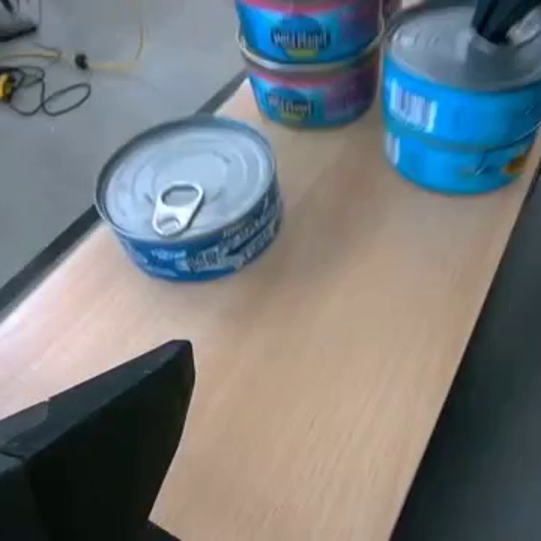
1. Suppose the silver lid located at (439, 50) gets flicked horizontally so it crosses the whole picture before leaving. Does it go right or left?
left
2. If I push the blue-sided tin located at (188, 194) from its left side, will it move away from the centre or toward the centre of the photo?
toward the centre
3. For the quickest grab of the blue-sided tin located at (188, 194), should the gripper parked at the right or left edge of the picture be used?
left
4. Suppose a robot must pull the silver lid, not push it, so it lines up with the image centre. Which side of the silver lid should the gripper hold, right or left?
left
